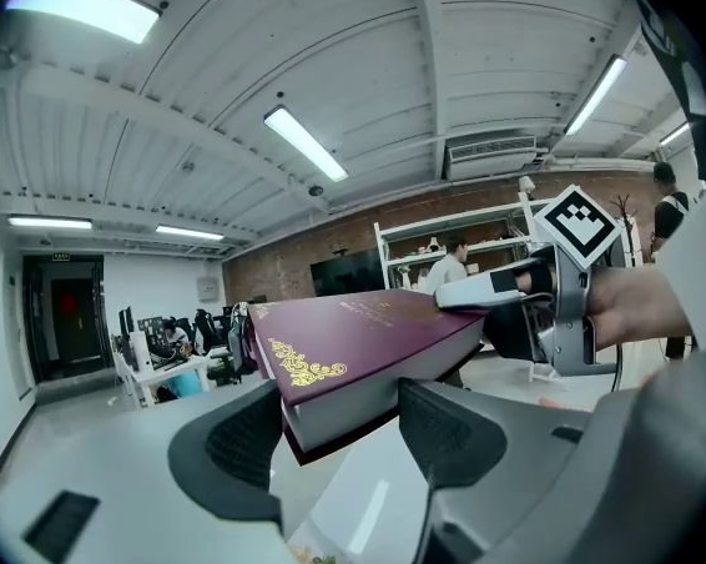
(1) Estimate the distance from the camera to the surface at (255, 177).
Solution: 2.19 m
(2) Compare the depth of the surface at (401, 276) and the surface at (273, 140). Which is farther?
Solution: The surface at (401, 276)
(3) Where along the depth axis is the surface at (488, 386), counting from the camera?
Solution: 1.54 m
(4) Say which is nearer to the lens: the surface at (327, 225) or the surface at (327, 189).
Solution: The surface at (327, 189)
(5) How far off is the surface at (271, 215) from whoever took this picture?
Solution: 3.39 m
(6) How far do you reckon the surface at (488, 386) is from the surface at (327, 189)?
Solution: 3.48 m
